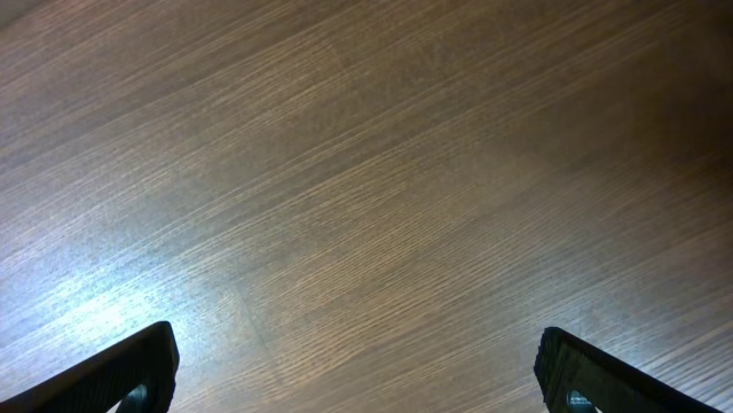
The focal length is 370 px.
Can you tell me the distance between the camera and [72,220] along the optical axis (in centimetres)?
31.4

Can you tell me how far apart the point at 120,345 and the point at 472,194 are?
269 mm

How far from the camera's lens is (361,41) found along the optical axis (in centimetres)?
30.4

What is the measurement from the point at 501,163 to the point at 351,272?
5.97 inches

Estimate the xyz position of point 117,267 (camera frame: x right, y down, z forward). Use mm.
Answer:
(-209, 53, 314)

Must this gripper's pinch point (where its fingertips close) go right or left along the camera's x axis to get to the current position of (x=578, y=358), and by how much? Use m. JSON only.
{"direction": "right", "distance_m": 0.046}

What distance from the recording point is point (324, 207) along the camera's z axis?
0.31 meters

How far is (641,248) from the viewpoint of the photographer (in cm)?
30.0

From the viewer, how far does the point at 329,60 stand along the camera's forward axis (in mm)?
305

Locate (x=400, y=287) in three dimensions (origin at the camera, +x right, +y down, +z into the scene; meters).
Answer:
(0.031, 0.068, 0.307)

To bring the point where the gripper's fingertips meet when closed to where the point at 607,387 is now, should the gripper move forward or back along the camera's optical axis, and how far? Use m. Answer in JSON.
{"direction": "back", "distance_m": 0.025}

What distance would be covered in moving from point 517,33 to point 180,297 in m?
0.35

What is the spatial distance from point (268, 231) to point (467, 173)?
17.1cm

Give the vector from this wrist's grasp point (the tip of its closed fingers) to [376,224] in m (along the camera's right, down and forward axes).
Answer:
(0.011, -0.019, 0.211)

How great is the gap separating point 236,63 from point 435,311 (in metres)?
0.26

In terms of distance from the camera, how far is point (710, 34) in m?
0.29

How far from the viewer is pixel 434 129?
0.30 m

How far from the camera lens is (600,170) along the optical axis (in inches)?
11.81

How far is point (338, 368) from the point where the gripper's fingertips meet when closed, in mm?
239

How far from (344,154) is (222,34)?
142 millimetres

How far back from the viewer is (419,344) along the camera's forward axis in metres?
0.31

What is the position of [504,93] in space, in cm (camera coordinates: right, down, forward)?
(11.5, -9.1, 30.1)
